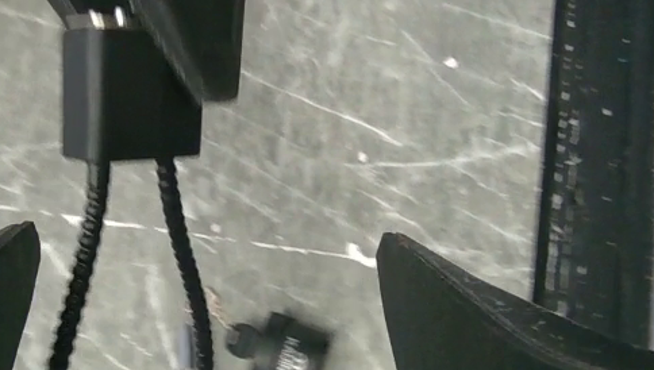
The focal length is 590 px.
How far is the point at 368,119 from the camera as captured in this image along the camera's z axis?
50.8cm

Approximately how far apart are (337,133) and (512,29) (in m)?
0.163

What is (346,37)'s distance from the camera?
537 millimetres

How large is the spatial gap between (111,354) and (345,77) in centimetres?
32.5

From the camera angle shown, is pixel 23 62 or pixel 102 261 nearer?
pixel 102 261

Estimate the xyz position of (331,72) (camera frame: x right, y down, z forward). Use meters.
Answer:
(0.002, -0.102, 0.531)

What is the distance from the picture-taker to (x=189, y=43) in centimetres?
12.6

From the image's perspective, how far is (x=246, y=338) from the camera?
1.502 ft

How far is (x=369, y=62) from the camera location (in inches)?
20.59

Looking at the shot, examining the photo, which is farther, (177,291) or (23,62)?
(23,62)

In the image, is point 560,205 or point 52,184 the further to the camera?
point 52,184

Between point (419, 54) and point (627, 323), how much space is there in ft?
0.826

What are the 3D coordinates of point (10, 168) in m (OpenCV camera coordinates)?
(-0.353, -0.019, 0.604)

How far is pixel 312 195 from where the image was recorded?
0.500m

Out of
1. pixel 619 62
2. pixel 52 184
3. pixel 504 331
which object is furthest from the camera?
pixel 52 184

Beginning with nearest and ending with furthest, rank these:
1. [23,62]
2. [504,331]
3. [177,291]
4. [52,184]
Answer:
[504,331] < [177,291] < [52,184] < [23,62]

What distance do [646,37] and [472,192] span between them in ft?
0.551

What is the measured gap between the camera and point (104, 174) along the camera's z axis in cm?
12.6

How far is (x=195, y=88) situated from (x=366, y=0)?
0.441 m

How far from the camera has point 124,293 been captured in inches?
20.46

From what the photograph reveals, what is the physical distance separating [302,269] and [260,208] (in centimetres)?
6.7

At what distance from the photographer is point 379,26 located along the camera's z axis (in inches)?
20.94

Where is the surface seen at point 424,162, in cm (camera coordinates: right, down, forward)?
(7.6, -1.8, 48.4)
